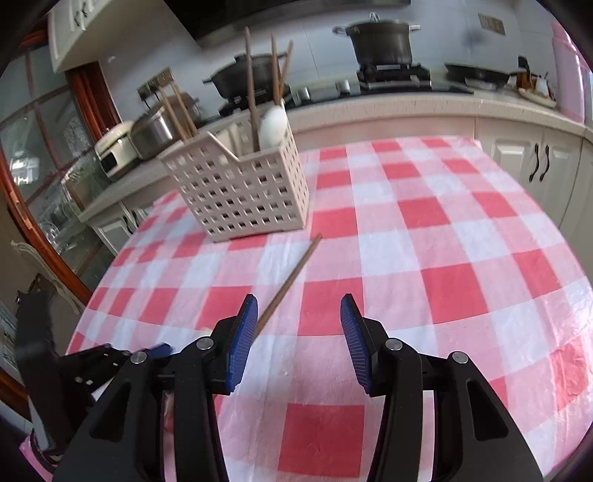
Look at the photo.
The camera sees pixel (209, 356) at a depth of 70 mm.
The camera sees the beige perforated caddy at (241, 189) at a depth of 245 mm.
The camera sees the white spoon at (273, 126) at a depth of 219 mm.
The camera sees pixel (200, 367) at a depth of 63 mm.
